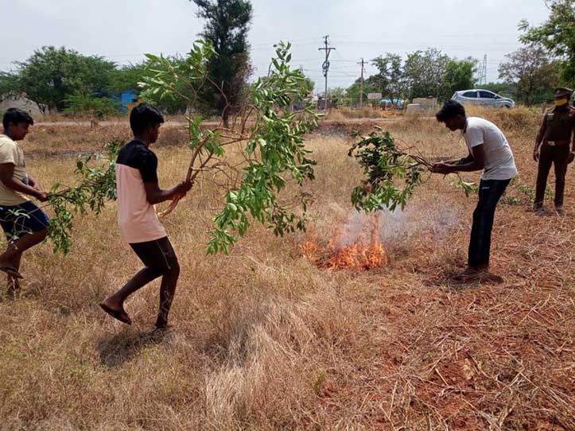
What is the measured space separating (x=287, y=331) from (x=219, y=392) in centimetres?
74

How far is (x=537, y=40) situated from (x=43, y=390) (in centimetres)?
1957

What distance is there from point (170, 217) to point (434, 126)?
49.0 feet

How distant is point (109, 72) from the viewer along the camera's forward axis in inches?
1463

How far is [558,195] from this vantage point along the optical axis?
593cm

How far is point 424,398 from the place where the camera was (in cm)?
240

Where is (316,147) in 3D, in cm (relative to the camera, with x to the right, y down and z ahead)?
(91, -211, 1242)

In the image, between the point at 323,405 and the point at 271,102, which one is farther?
the point at 271,102

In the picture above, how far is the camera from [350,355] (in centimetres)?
278

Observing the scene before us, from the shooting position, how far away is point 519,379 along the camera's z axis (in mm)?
2438

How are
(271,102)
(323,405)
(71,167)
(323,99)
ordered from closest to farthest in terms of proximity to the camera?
1. (323,405)
2. (271,102)
3. (71,167)
4. (323,99)

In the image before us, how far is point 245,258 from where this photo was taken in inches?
176

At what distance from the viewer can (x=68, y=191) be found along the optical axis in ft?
12.3

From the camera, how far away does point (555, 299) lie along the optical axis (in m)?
3.41

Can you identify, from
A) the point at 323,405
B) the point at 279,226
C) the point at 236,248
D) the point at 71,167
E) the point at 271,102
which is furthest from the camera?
the point at 71,167

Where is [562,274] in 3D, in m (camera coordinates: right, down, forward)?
(2.60, 0.56, 3.85)

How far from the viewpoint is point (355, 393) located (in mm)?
2443

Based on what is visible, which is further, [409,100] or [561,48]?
[409,100]

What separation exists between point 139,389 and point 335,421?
48.0 inches

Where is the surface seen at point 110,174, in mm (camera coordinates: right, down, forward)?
(-1722, -398, 3833)

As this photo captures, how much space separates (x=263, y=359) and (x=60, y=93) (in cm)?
3401

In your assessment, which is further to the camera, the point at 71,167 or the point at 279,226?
the point at 71,167

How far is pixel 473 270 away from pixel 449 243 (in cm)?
84
